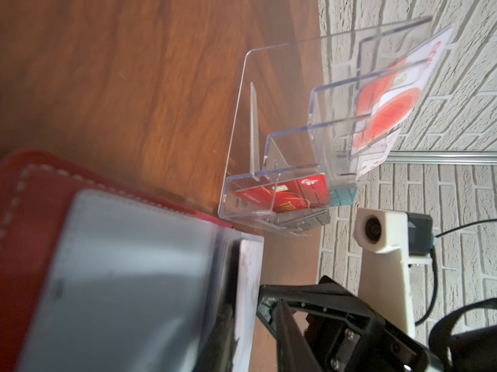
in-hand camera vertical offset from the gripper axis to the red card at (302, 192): Up by 1.0 in
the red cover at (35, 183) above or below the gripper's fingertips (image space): Above
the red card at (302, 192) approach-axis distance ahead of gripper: 2.5 in
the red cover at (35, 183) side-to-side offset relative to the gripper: Left by 1.9 in
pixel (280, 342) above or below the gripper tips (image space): Below
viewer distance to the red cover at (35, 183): 1.8 in
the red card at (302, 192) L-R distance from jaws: Right by 1.3 in
